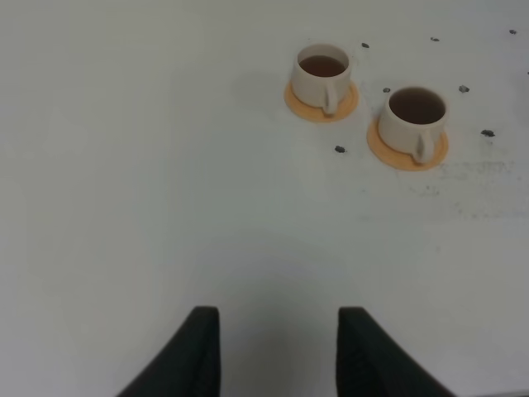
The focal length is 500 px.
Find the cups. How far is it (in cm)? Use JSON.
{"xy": [322, 74], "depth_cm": 52.1}
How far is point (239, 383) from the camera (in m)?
0.354
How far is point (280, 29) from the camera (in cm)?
61.7
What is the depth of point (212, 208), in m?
0.452
